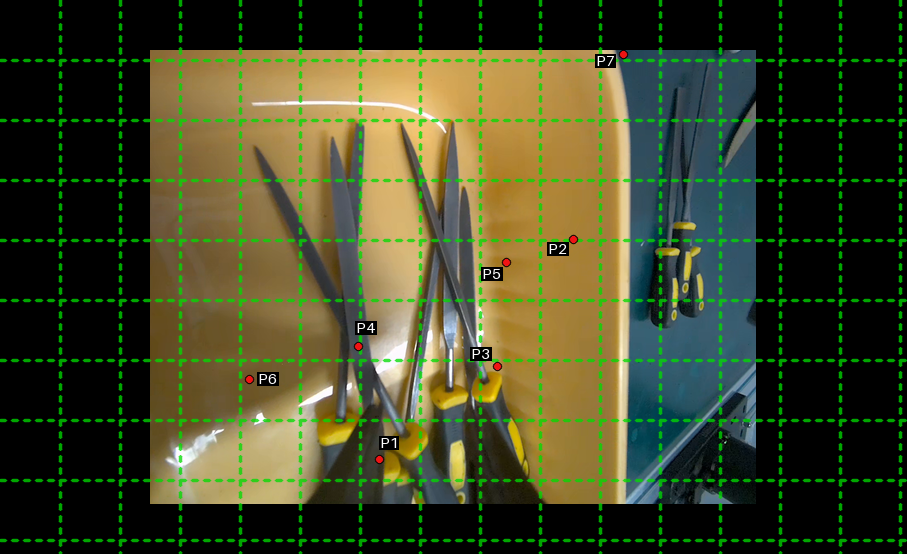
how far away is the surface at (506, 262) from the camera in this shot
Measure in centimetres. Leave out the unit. 12.9
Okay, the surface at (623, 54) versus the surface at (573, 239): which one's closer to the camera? surface at (573, 239)
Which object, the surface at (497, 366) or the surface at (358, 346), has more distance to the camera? surface at (497, 366)
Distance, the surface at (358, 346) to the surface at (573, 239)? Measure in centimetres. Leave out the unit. 8.8
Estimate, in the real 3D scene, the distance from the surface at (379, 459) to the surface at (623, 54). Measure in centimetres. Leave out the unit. 24.6
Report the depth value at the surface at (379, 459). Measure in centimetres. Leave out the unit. 8.8
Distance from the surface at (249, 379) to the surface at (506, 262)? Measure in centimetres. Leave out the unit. 10.9
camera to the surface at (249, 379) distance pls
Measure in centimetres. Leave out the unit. 9.4
